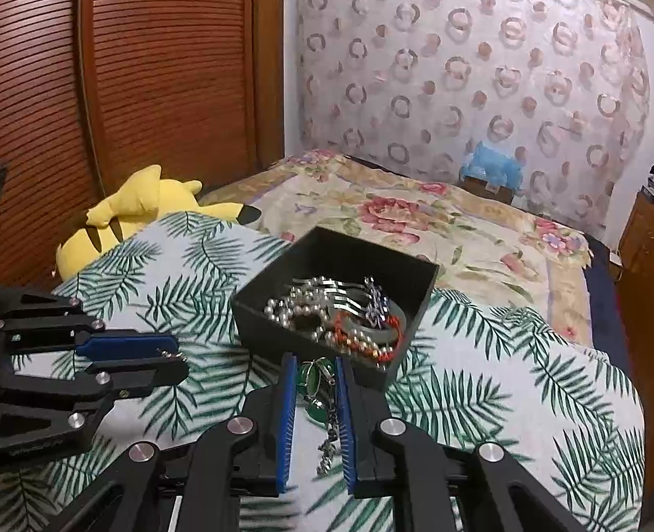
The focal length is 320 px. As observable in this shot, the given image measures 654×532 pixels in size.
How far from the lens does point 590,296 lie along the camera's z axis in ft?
2.534

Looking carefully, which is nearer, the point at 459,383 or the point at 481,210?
the point at 459,383

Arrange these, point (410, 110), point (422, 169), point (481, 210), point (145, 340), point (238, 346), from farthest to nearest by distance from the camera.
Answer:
point (422, 169) → point (410, 110) → point (481, 210) → point (238, 346) → point (145, 340)

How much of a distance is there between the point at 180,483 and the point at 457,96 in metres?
2.072

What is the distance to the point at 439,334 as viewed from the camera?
0.282 m

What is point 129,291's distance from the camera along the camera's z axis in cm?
32.0

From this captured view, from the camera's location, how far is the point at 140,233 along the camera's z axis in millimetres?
418

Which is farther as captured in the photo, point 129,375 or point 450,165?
point 450,165

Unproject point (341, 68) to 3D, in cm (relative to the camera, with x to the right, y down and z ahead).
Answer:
(10.5, -132.7, 186.0)

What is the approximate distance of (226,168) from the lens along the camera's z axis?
1.252m

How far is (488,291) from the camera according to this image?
0.775 meters

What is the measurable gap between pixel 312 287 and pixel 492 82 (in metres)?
1.882

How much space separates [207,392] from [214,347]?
0.047 meters

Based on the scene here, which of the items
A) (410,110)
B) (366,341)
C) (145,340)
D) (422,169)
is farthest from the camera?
(422,169)

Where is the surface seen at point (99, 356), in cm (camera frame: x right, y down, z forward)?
(-12.2, 4.7, 13.5)

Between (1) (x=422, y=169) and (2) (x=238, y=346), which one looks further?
(1) (x=422, y=169)

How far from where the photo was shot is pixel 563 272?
34.19 inches

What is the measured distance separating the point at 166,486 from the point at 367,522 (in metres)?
0.156

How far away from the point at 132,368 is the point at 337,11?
230.1 cm

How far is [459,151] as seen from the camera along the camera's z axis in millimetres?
1796

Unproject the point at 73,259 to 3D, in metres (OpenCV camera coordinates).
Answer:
(-0.546, -0.024, 0.536)

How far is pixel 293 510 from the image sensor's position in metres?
0.158

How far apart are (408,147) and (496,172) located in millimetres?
592
